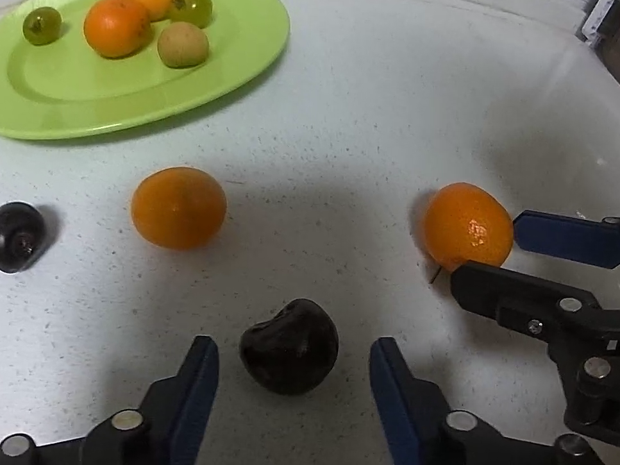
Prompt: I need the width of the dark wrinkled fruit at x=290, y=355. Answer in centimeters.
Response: 3 cm

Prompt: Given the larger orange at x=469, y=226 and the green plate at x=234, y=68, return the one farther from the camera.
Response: The green plate

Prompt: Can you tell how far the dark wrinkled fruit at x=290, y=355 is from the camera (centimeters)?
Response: 11 cm

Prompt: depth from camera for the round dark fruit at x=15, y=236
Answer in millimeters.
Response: 121 mm

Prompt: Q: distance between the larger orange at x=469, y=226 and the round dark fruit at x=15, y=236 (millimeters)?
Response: 172 mm

